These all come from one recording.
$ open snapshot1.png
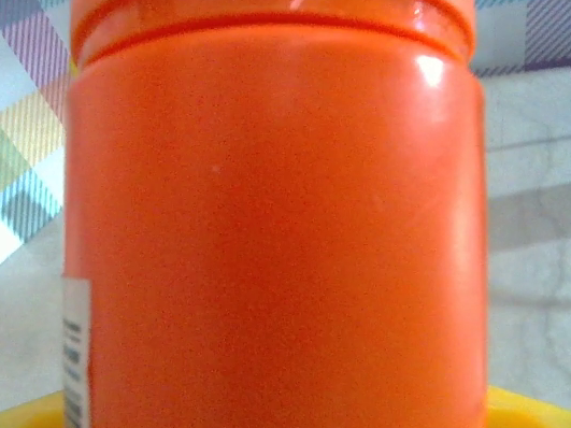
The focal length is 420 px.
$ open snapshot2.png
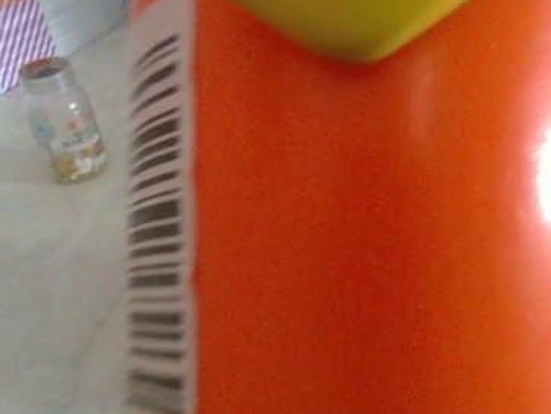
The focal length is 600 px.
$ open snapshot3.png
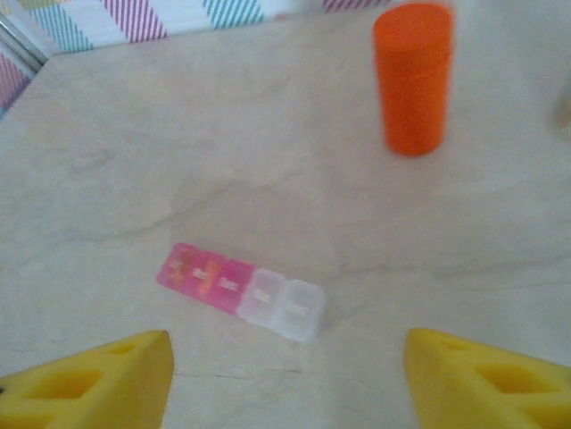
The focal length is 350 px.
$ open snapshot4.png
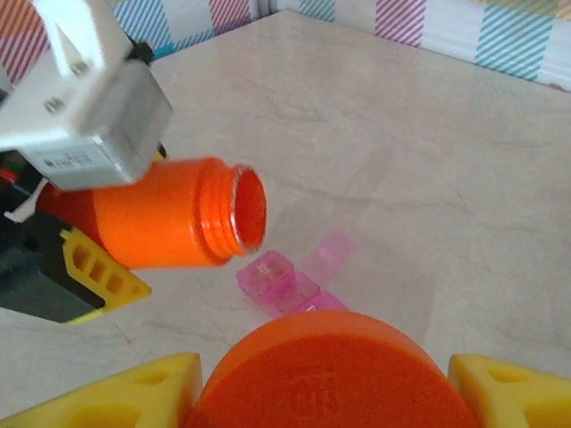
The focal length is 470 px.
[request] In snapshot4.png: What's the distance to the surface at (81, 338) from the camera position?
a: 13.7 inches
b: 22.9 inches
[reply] a
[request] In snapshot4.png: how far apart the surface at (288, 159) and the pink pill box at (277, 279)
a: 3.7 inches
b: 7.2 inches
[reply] b
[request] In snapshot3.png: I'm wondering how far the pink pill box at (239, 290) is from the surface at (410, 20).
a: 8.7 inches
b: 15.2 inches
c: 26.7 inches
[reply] a
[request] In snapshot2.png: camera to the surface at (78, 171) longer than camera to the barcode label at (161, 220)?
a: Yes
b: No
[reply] a
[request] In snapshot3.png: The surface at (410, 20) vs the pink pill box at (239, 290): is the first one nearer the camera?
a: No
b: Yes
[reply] b
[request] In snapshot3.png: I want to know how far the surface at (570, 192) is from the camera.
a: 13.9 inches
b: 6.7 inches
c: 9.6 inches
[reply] c
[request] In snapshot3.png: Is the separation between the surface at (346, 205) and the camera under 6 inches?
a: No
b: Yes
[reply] a
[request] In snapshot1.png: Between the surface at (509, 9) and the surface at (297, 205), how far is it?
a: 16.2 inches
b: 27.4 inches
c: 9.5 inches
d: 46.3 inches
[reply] b
